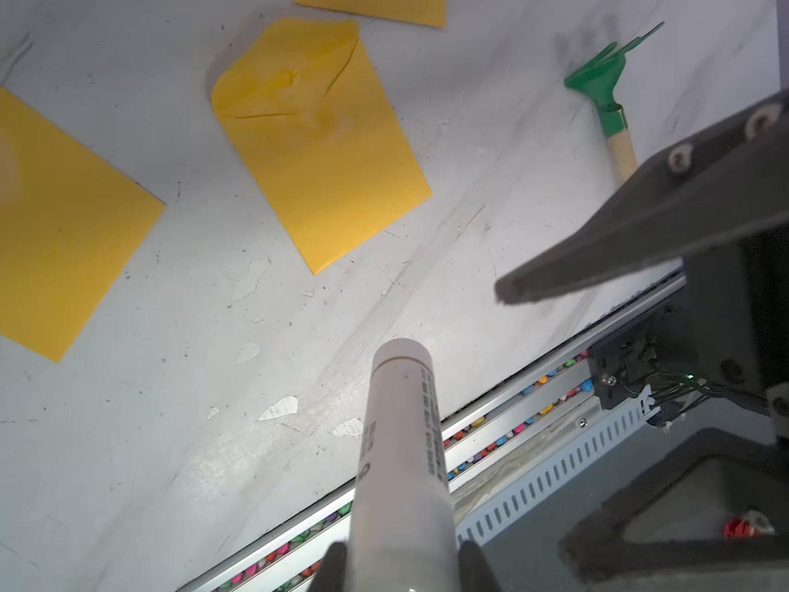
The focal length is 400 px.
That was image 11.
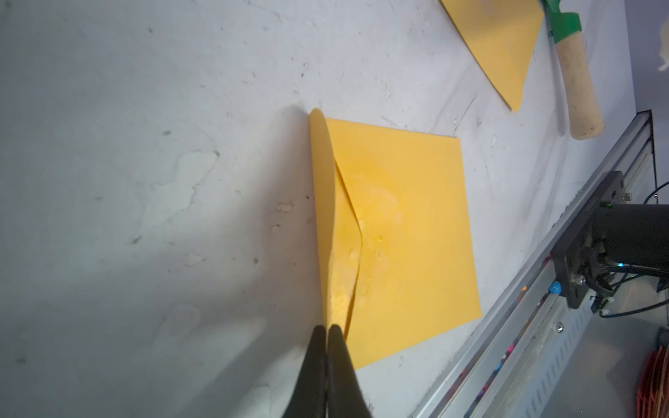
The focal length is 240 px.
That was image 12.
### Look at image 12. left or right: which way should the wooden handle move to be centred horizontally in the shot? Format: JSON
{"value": "left"}

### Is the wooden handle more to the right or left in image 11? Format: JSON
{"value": "right"}

